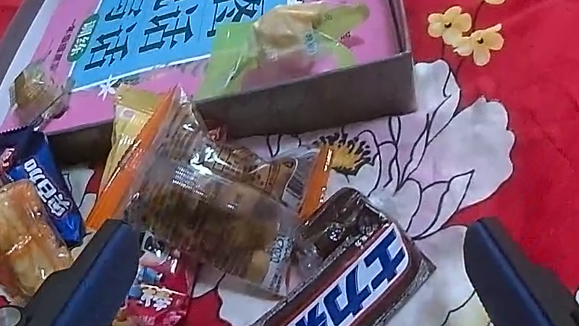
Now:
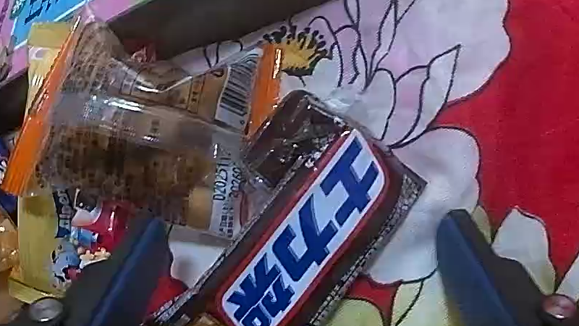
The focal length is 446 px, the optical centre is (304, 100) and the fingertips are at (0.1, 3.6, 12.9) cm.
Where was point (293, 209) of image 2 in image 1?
[342, 274]
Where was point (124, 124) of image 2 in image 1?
[213, 194]
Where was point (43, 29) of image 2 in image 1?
[130, 92]
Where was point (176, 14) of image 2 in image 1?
[248, 106]
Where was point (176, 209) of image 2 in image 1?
[240, 265]
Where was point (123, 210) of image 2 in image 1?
[188, 258]
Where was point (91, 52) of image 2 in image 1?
[189, 129]
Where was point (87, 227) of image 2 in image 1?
[153, 267]
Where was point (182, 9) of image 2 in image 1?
[255, 104]
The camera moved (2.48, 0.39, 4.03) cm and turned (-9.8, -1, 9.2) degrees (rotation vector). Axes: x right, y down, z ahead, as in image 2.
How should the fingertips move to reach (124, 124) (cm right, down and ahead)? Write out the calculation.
In image 1: (213, 194)
Lens distortion: too large to triangulate
Depth by eye ~ 12.0 cm
Right of the camera ~ -5.1 cm
Down from the camera ~ 0.7 cm
Offset = (right, down, depth) - fingertips = (-5.1, 0.7, 12.0) - (0.1, 3.6, 12.9) = (-5.2, -2.9, -0.9) cm
Between the fingers? no
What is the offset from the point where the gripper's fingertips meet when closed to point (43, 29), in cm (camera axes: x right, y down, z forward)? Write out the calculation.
In image 1: (130, 92)
Lens distortion: too large to triangulate
Depth by eye ~ 15.4 cm
Right of the camera ~ -10.4 cm
Down from the camera ~ -2.8 cm
Offset = (right, down, depth) - fingertips = (-10.4, -2.8, 15.4) - (0.1, 3.6, 12.9) = (-10.5, -6.4, 2.5) cm
Between the fingers? no
